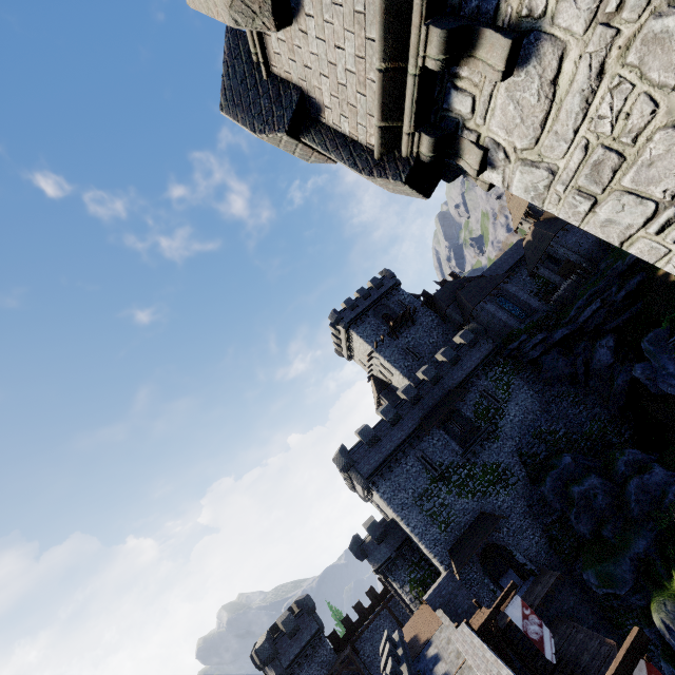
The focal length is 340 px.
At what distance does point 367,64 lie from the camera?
148 inches

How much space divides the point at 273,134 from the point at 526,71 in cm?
358

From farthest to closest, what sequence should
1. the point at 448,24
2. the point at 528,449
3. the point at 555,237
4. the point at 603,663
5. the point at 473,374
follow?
the point at 555,237 > the point at 473,374 > the point at 528,449 > the point at 603,663 > the point at 448,24

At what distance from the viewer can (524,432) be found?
1249 inches

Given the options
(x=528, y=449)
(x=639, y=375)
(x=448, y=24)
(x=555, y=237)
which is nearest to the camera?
(x=448, y=24)

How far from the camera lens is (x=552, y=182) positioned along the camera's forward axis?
11.3ft

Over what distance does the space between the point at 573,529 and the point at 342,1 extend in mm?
35072

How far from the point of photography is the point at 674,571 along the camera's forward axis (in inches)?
798

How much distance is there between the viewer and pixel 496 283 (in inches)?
1563

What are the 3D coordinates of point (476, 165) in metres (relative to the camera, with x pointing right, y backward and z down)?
(1.59, -3.87, -1.98)

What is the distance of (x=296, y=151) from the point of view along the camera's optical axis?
19.2 ft

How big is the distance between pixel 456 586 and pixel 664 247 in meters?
31.6

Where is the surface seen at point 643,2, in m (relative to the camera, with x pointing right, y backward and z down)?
(2.06, -2.27, -2.25)

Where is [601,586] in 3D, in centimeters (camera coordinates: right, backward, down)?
(1780, -2273, 1680)

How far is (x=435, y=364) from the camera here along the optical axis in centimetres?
4178

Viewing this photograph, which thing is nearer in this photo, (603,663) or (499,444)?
(603,663)

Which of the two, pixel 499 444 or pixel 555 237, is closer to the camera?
pixel 499 444

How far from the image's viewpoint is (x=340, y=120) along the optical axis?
4.67m

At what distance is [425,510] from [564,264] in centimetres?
3242

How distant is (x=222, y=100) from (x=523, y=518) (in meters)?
34.6

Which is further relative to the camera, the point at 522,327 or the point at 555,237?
the point at 555,237

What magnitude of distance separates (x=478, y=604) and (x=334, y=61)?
84.4 ft

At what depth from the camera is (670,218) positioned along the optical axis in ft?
9.51
